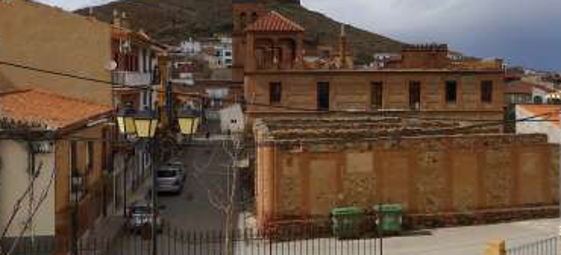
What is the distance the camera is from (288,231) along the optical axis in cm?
2677

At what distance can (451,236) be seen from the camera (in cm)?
2773

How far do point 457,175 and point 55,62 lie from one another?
50.5ft

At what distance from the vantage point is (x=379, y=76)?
148 feet

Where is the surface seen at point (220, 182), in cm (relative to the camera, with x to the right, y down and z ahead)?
(-296, 273, 4146)

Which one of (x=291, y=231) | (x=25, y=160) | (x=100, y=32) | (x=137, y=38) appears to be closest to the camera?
(x=25, y=160)

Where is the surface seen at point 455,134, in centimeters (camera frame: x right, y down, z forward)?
(635, 24, 3108)

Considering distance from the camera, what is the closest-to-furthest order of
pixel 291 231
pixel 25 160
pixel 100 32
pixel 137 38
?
pixel 25 160
pixel 291 231
pixel 100 32
pixel 137 38

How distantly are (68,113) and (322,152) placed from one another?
26.9 ft

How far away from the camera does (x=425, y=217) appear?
28903 millimetres

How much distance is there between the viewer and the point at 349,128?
33.2 metres

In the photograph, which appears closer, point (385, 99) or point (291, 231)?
point (291, 231)

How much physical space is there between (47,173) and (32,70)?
11.8m

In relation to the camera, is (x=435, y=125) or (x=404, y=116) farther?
(x=404, y=116)

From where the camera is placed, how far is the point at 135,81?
3689 cm

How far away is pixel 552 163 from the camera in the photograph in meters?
31.0

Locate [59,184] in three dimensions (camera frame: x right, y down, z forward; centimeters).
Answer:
(-572, 148, 2154)

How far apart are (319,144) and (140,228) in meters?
6.42

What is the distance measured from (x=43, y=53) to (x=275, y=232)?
12.0 m

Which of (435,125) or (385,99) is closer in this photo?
(435,125)

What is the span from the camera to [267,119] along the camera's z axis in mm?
42264

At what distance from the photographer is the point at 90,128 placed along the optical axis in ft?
85.4

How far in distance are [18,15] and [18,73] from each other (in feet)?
7.21
